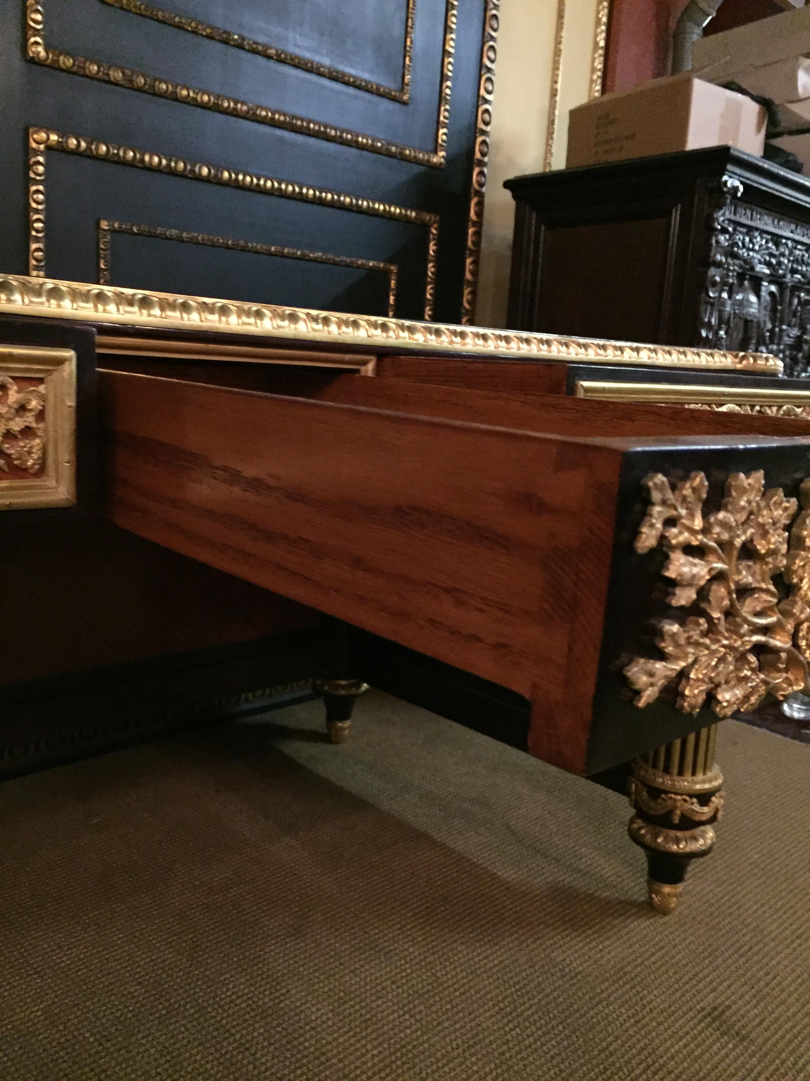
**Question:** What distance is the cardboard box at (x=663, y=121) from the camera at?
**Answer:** 2.93 meters.

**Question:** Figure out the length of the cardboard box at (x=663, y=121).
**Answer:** That's around 0.45 meters.

